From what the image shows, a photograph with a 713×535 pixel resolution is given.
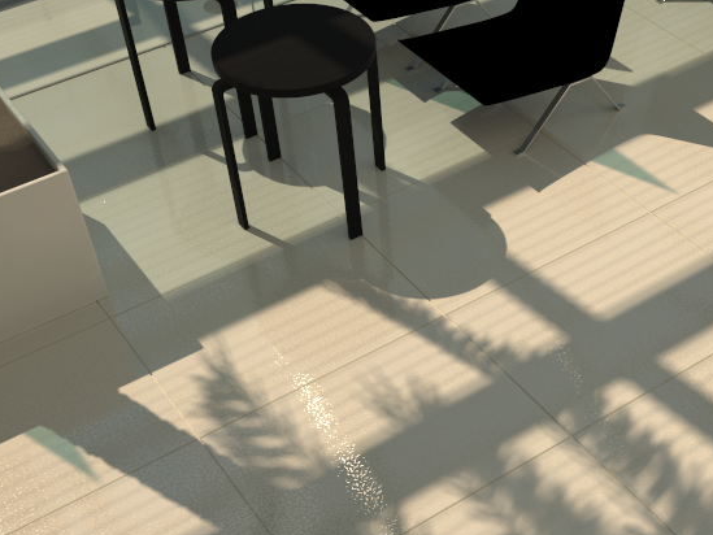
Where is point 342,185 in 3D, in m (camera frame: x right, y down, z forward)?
(-0.06, -0.38, 5.41)

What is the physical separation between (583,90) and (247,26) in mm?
1840

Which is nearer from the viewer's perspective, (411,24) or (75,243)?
(75,243)

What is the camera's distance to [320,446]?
420cm

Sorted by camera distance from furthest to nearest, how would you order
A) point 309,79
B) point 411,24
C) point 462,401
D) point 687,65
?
1. point 411,24
2. point 687,65
3. point 309,79
4. point 462,401

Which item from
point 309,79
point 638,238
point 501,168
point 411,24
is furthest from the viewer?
point 411,24

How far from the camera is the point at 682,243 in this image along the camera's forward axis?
491 centimetres

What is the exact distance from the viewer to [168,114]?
5965mm

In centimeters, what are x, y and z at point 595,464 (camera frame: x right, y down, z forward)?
(87, 71, 402)

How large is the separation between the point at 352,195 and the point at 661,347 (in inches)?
57.9

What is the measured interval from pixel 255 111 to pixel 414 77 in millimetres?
853

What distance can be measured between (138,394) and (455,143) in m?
2.06

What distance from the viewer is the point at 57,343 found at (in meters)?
4.74

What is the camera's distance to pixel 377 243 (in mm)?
5068

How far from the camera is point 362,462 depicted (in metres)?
4.12

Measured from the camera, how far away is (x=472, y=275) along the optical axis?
4858 mm

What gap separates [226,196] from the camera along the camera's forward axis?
541 cm

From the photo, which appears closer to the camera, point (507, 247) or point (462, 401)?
point (462, 401)

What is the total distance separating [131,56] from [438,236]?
1736mm

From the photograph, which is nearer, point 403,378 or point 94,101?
point 403,378

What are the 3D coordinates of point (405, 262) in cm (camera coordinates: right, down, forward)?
(22, -2, 496)

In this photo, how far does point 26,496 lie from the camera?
414cm

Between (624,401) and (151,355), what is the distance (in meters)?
1.90
